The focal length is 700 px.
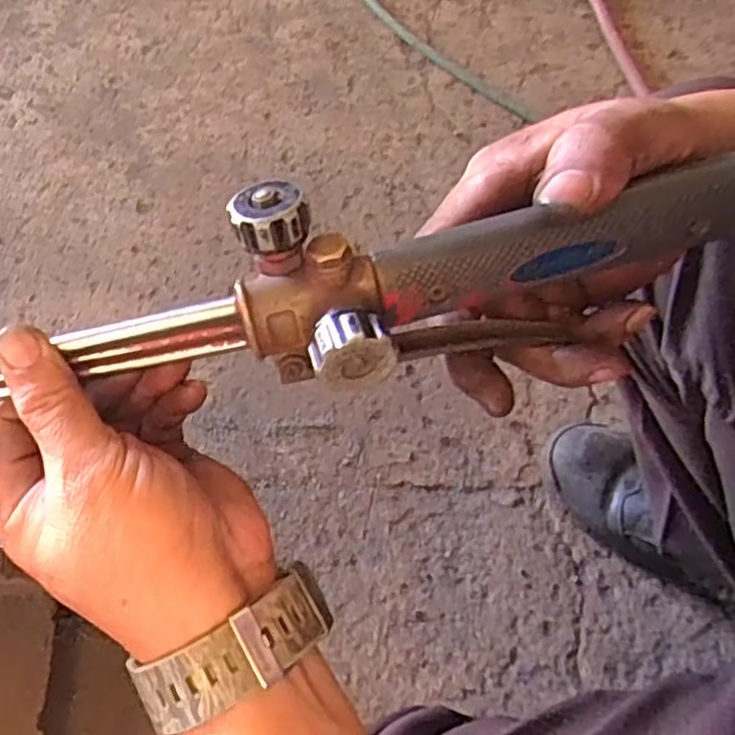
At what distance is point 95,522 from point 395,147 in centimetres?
78.6

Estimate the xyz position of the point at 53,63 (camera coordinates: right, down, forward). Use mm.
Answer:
(-479, -465, 950)

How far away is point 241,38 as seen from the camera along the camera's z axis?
3.214 feet

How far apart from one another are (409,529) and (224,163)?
1.660ft

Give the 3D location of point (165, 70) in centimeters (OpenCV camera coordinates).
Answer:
(-30.0, -44.3, 95.6)

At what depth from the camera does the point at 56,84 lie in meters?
0.937

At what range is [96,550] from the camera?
22.8cm

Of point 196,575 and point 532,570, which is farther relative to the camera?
point 532,570

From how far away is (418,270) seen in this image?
0.817ft

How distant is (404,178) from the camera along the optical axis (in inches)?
35.48

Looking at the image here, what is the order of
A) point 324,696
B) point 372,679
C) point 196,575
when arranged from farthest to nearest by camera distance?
point 372,679, point 324,696, point 196,575

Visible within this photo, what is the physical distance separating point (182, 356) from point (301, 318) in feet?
0.164

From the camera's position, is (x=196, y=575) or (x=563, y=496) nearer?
(x=196, y=575)

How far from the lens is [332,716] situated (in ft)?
0.858

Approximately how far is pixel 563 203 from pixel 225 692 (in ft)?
0.627

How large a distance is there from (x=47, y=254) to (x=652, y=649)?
30.23 inches

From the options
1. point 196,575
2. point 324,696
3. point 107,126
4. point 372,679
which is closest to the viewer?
point 196,575

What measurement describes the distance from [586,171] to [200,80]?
33.42 inches

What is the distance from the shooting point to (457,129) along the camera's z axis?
928 mm

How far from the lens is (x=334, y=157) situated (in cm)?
90.7

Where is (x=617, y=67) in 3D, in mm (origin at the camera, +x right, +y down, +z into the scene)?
(317, -399, 957)

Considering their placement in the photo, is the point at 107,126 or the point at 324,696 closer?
the point at 324,696

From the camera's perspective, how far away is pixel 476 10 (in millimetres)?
995
